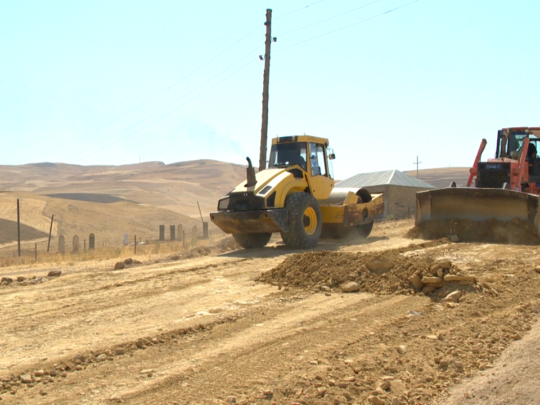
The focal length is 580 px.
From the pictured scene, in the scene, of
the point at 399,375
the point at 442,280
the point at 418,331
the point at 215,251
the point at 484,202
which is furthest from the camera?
the point at 215,251

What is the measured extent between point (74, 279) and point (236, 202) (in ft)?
16.5

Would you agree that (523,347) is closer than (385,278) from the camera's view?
Yes

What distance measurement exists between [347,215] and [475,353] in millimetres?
10618

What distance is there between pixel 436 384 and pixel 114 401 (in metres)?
2.61

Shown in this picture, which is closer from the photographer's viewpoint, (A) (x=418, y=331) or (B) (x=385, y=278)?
(A) (x=418, y=331)

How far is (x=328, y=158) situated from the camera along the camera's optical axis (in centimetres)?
1668

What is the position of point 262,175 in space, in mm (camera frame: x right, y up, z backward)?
(-195, 698, -15245)

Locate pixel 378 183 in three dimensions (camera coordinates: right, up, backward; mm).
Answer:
(6171, 1067, -32790)

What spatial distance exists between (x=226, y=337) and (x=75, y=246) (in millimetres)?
25755

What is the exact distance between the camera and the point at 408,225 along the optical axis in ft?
68.5

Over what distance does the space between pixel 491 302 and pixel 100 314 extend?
16.5 ft

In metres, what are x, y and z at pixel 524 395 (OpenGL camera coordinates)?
(1.91, -1.45, -4.31)

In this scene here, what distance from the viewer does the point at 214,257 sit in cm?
1375

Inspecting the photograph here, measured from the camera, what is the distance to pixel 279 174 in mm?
15110

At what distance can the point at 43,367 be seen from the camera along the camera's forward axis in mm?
5410

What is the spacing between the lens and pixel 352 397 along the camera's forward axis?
15.0 feet

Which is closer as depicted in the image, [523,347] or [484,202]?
[523,347]

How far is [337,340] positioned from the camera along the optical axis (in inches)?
237

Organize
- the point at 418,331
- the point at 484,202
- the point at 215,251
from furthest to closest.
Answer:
the point at 215,251
the point at 484,202
the point at 418,331

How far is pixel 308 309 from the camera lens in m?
7.60

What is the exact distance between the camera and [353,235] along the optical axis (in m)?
17.3

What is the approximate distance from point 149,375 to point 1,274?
1174cm
